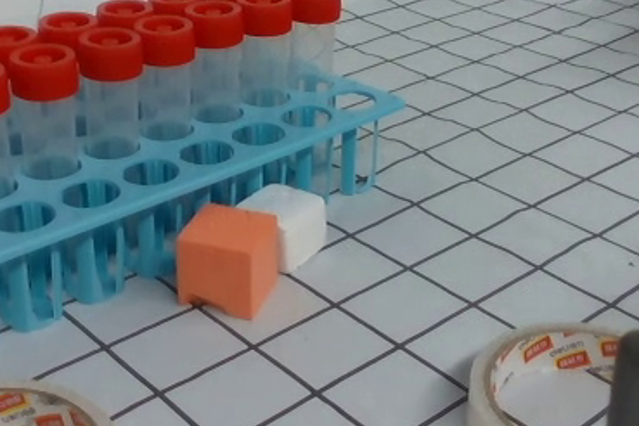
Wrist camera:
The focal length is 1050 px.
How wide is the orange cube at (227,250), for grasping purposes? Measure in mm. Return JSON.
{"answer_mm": 49}

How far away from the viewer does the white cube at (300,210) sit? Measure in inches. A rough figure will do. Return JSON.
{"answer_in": 20}

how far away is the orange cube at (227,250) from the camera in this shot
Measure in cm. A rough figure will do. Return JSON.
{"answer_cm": 47}

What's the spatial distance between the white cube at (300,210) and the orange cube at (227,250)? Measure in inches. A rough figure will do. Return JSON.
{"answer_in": 2}

